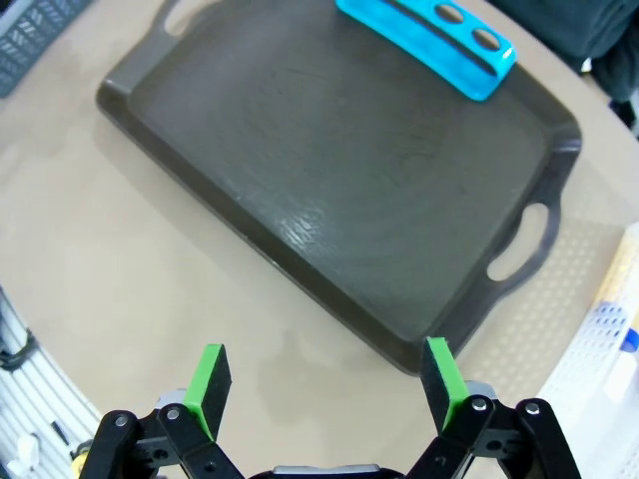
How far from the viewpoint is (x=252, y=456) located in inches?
10.48

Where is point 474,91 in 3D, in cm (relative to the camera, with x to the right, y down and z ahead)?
(13.7, -13.7, 28.3)

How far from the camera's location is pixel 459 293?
10.90 inches

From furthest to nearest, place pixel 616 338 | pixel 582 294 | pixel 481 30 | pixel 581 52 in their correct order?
pixel 581 52 → pixel 582 294 → pixel 481 30 → pixel 616 338

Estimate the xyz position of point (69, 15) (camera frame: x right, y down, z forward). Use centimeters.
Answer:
(-31.6, -29.0, 30.8)

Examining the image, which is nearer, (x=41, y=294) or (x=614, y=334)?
(x=614, y=334)

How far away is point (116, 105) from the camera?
286 millimetres

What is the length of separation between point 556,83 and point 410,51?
0.571 feet

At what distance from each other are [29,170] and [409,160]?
0.390 meters

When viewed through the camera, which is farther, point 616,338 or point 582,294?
point 582,294

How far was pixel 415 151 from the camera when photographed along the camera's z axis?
0.954ft

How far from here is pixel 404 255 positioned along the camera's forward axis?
28.1 cm

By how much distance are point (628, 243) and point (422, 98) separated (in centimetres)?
25.4

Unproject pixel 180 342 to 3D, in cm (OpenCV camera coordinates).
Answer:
(-11.6, 8.1, 27.8)

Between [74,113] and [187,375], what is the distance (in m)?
0.291

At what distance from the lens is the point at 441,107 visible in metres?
0.296

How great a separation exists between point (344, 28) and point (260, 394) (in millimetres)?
339

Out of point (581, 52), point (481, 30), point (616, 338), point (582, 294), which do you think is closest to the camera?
point (616, 338)

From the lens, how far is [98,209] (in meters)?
0.291

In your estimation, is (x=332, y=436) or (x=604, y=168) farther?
(x=604, y=168)

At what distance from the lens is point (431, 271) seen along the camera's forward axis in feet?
0.917

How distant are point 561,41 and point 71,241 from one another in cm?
58.9

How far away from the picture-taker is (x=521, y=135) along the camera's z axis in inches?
11.60
